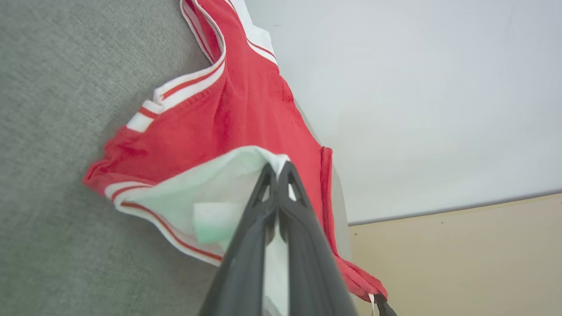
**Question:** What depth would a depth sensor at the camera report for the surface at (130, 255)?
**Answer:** About 144 millimetres from the camera.

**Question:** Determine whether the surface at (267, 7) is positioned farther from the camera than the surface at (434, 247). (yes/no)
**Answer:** No.

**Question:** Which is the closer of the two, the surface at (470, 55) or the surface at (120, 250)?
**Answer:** The surface at (120, 250), I think.

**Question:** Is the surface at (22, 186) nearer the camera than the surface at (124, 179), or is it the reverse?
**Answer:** The surface at (22, 186) is closest.

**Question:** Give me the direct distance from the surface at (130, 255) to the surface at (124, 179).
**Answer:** Close to 49 millimetres.

